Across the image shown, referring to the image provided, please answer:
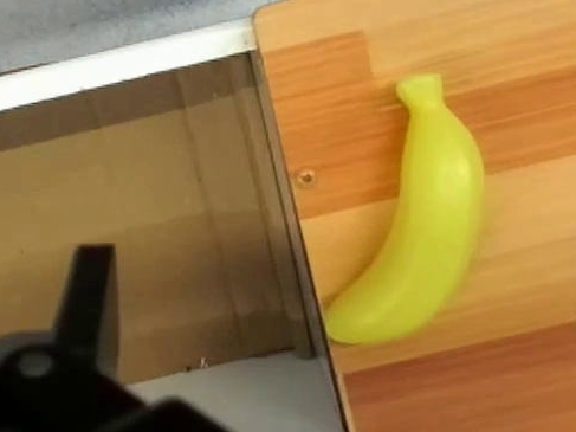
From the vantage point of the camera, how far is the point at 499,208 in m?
0.318

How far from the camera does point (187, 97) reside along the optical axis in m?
0.390

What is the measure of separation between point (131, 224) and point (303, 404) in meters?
0.115

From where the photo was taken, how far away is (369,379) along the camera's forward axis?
327 mm

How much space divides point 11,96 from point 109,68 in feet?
0.126

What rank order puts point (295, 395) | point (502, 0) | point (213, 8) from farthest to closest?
1. point (213, 8)
2. point (295, 395)
3. point (502, 0)

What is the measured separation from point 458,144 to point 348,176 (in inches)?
1.74

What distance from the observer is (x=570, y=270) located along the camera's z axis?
325 millimetres

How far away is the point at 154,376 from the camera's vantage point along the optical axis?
0.432 metres

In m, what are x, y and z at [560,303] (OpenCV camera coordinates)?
(0.098, 0.031, 0.327)

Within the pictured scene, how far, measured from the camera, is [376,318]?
0.305m

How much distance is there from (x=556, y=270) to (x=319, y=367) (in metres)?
0.128

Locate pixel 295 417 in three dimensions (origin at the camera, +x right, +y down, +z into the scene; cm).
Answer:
(0.2, 8.4, 36.8)

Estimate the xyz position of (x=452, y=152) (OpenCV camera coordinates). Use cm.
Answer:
(5.2, -2.1, 28.2)

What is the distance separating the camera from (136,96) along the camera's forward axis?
0.388 metres

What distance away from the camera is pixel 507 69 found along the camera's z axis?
1.001ft

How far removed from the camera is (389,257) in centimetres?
30.1

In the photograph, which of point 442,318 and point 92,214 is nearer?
point 442,318

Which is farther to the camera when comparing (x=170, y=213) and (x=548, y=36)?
(x=170, y=213)

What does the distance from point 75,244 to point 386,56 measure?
0.607 ft

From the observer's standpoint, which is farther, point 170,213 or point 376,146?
point 170,213

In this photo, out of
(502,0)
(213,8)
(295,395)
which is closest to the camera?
(502,0)

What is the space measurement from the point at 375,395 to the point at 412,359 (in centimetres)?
1.9
